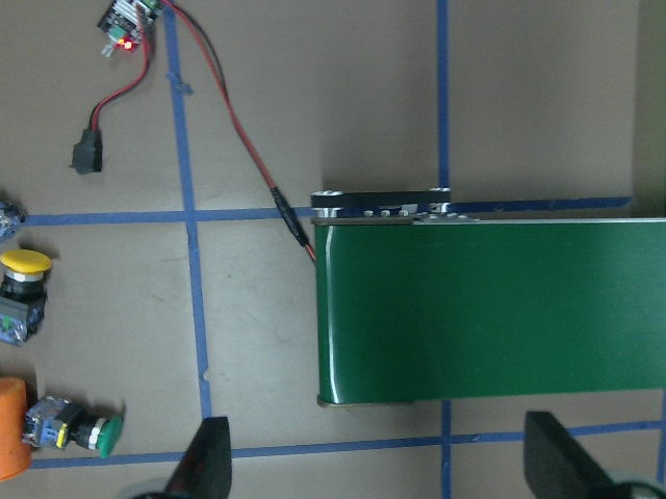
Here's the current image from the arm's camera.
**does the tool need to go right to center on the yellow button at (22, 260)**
nope

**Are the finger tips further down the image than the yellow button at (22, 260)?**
Yep.

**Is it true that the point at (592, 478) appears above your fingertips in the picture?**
Nope.

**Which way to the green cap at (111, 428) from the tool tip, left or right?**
My answer: left.

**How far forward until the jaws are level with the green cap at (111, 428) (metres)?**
Approximately 0.276 m.

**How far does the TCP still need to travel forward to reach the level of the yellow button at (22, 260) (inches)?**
10.2 in or so.

